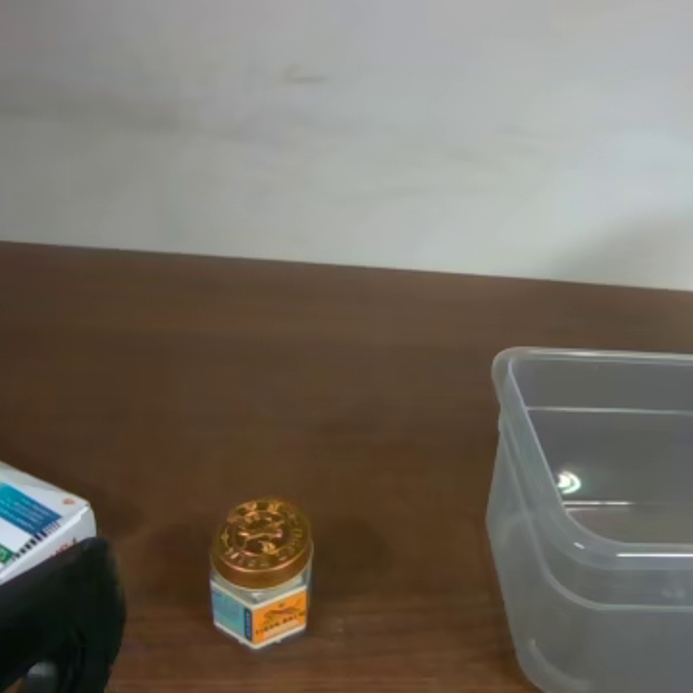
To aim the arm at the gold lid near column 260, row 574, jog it 64mm left and 110mm down.
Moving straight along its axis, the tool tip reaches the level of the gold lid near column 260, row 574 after 105mm.
